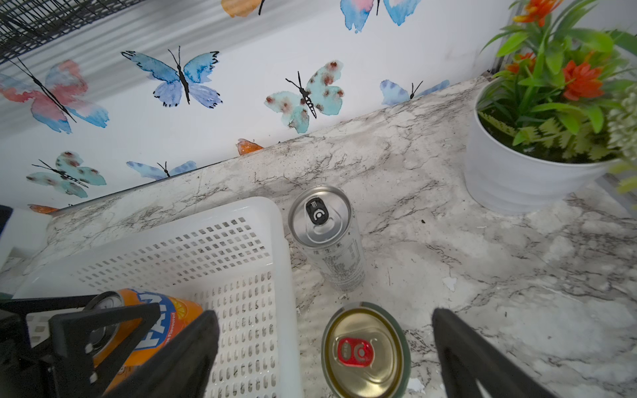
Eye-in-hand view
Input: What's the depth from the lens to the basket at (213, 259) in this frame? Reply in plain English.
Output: Estimated at 30.4 cm.
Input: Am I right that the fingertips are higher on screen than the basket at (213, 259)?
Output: No.
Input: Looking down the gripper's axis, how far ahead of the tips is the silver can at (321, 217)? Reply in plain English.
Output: 9.1 cm.
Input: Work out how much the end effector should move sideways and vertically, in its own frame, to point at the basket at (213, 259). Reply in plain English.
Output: Move 14.8 cm left and 11.8 cm down.
